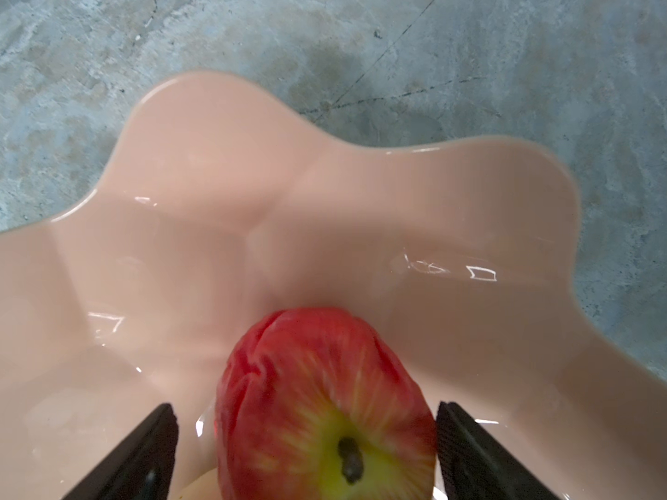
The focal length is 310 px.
farther from camera: the point at <403, 267> or the salmon fruit bowl at <185, 211>?

the point at <403, 267>

Estimate the distance that separates the salmon fruit bowl at <185, 211> and the red apple at <319, 402>. (in inches) A rough figure will do.

3 in

So how far away from us is the red apple at <319, 402> in this picture (inches)? A rough figure will do.

3 in

Depth-wise, the point at <296, 379> or the point at <630, 49>: which comes first?

the point at <296, 379>

If you stretched a string from the point at <582, 482> straight to the point at <403, 267>, how long would it be (inches)? A rough figure will do.

3 in

If I'm looking through this camera, how far away is the point at <153, 256> (inches)? A rough figure will do.

4 in

Between the point at <630, 49> and the point at <153, 256>, what's the distance (inches)? A rough figure will do.

9 in

